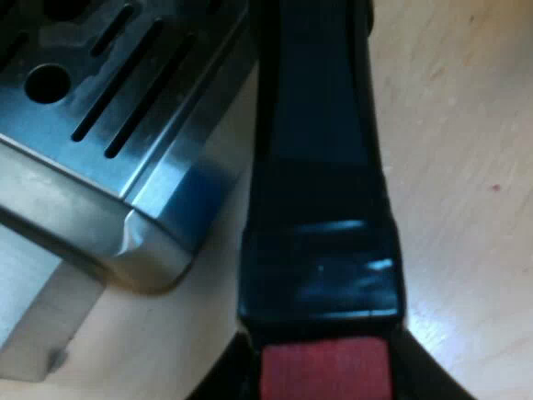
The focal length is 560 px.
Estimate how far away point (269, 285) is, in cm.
8.5
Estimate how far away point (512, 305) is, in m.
0.263
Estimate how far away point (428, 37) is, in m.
0.310
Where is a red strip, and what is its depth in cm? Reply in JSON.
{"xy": [325, 391], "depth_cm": 8.3}
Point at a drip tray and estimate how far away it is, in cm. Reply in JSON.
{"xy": [117, 89], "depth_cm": 23.4}
